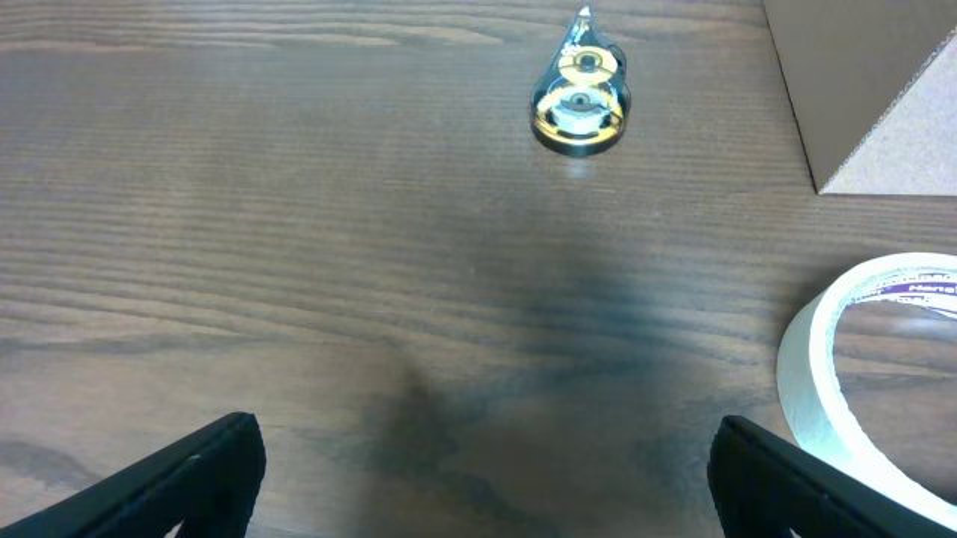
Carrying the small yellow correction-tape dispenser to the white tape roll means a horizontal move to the right in the frame.
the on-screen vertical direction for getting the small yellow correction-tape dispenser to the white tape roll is down
